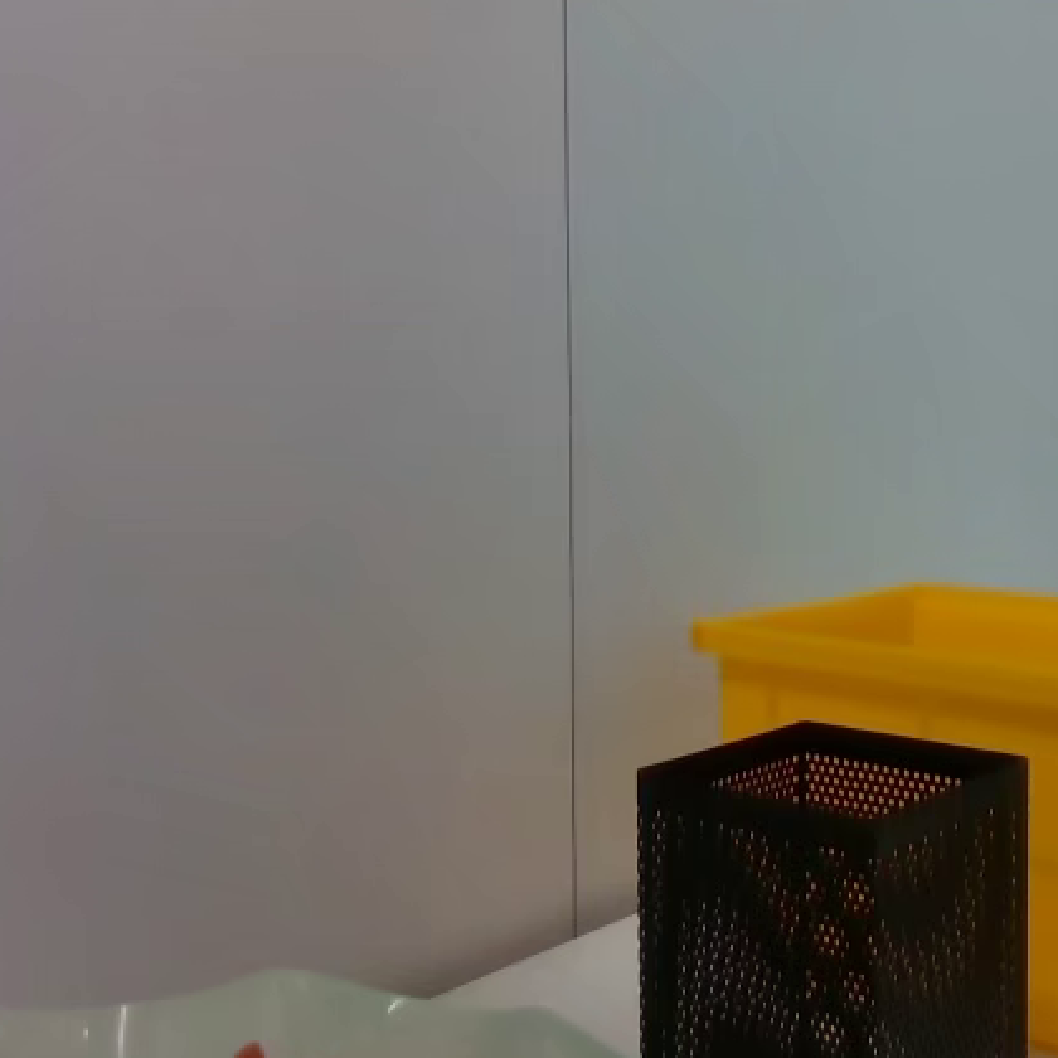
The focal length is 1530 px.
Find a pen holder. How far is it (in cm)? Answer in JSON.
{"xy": [835, 872], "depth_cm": 34.3}
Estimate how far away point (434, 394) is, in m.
0.51
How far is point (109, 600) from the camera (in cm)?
43.1
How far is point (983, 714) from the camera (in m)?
0.47
